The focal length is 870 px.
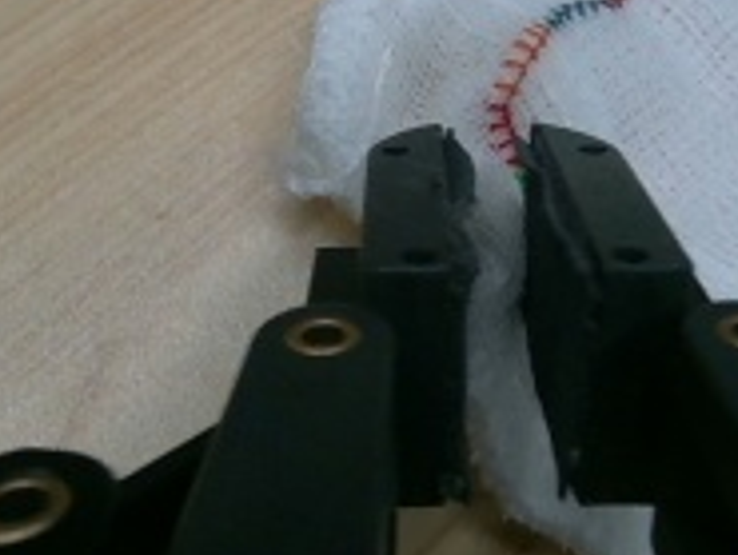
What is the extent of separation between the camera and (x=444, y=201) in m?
0.088

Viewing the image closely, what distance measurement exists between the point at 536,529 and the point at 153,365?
0.049 m

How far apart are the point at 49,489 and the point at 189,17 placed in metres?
0.084

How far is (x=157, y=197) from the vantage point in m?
0.117

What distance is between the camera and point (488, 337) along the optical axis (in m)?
0.097

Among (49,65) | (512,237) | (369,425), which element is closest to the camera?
(369,425)

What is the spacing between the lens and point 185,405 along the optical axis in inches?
4.19

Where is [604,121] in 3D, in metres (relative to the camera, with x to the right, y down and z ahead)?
(0.031, -0.020, 0.110)

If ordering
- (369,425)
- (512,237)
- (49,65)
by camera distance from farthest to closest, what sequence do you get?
(49,65) > (512,237) > (369,425)

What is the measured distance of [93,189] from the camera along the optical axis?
0.118 metres

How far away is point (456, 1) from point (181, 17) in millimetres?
42

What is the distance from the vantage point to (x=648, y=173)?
0.108m

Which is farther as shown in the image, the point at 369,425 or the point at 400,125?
the point at 400,125

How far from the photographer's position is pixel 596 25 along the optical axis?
117 millimetres

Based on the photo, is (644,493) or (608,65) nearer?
(644,493)

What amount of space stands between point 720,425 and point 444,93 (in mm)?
59

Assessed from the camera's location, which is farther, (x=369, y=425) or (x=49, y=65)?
(x=49, y=65)

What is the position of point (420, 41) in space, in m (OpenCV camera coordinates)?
(0.007, -0.031, 0.112)

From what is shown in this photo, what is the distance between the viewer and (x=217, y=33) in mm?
128

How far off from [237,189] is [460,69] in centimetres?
3.4

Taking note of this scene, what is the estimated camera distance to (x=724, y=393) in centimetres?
6.5

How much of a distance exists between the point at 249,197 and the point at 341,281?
0.033 m

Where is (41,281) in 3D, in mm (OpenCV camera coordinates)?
(-41, 0, 113)
